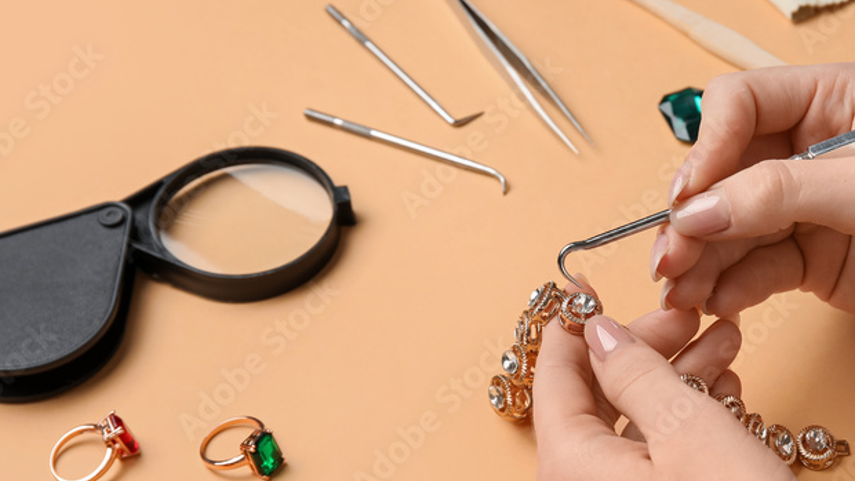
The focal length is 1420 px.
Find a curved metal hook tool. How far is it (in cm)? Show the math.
Location: (408, 145)
Endpoints: (304, 110), (508, 179)
Span in the image = √((508 − 304)² + (179 − 110)²) = 215 px
True span ≈ 6.7 cm
Depth = focal length × true span ÷ span in the image = 1420 × 6.7 ÷ 215 = 44.3 cm
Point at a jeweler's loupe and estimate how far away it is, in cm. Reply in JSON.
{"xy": [95, 254], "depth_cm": 40.5}
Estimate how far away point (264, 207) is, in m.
0.418
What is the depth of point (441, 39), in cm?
46.6
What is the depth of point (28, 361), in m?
0.385
